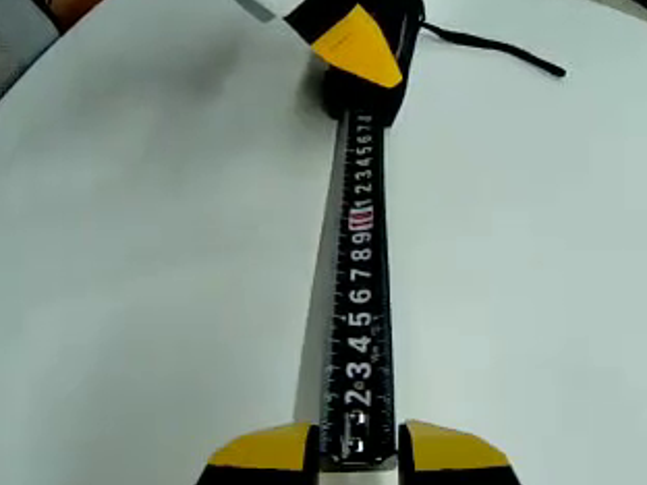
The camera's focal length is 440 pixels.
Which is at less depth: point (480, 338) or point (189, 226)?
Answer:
Point (480, 338).
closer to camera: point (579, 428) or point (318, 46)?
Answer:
Point (579, 428).
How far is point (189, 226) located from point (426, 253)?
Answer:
11.1 centimeters.
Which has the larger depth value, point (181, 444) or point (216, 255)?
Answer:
Point (216, 255).
